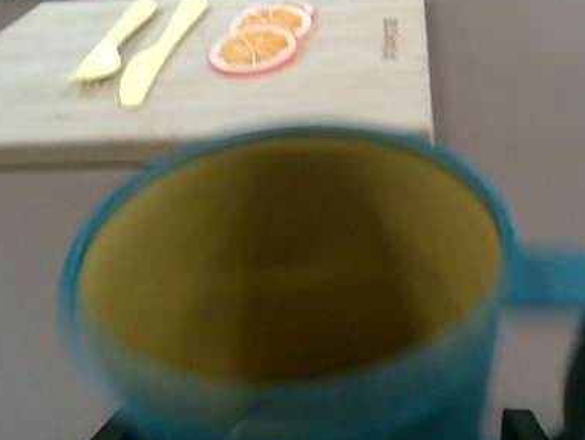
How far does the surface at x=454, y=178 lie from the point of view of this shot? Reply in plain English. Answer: The surface at x=454, y=178 sits about 11.8 centimetres away.
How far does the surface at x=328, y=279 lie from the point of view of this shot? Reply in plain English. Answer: The surface at x=328, y=279 sits about 15.0 centimetres away.
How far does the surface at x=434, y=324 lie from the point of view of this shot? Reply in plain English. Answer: The surface at x=434, y=324 sits about 13.9 centimetres away.
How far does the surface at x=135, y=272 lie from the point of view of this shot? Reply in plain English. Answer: The surface at x=135, y=272 sits about 12.5 centimetres away.
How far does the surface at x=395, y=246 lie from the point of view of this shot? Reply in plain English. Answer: The surface at x=395, y=246 sits about 13.6 centimetres away.
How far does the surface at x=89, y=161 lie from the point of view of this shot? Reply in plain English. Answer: The surface at x=89, y=161 sits about 33.4 centimetres away.
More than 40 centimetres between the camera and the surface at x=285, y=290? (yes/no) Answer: no
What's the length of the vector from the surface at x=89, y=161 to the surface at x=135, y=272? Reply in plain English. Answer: Approximately 22.6 centimetres.
